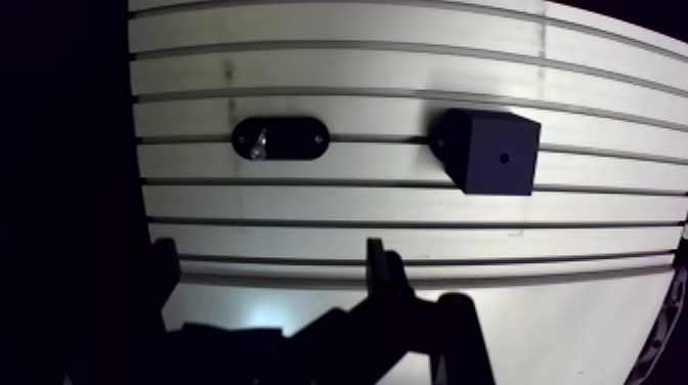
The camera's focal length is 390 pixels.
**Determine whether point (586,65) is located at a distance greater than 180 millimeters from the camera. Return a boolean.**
True

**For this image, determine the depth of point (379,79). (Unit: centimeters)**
39.4 centimeters.

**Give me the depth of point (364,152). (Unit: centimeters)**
42.2 centimeters.

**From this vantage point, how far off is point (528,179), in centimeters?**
35.7 centimeters.

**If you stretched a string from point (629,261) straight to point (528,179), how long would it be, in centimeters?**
30.0 centimeters.

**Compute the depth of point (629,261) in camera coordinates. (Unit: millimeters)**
473 millimeters.

